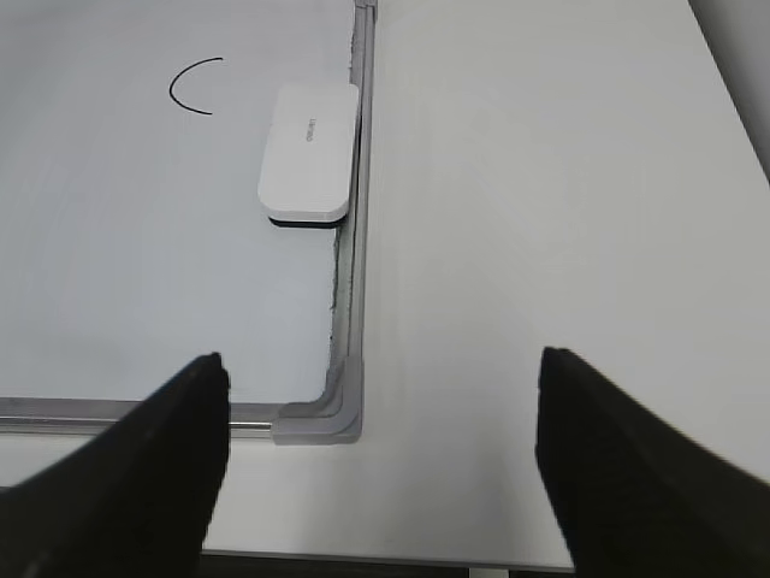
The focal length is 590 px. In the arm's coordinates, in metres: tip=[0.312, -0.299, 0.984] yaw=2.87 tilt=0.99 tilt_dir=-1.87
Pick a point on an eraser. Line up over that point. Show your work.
Eraser: at (309, 149)
Where the gripper would land: (361, 536)
Error right in the picture: about -0.035 m
Error up in the picture: about 0.238 m
Picture right, in the arm's axes = (cos(yaw), sin(yaw)) = (cos(2.87), sin(2.87)) = (-0.963, 0.268)
Picture up, in the arm's axes = (-sin(yaw), cos(yaw)) = (-0.268, -0.963)
Move = error right * picture right + error up * picture up = -0.035 * (-0.963, 0.268) + 0.238 * (-0.268, -0.963) = (-0.030, -0.239) m
Target = tip + move = (0.312, -0.299) + (-0.030, -0.239) = (0.282, -0.538) m
Length of the move = sqrt((-0.030)^2 + (-0.239)^2) = 0.241 m
Lined up to begin with (within 0.02 m)? 0.241 >= 0.02, so no
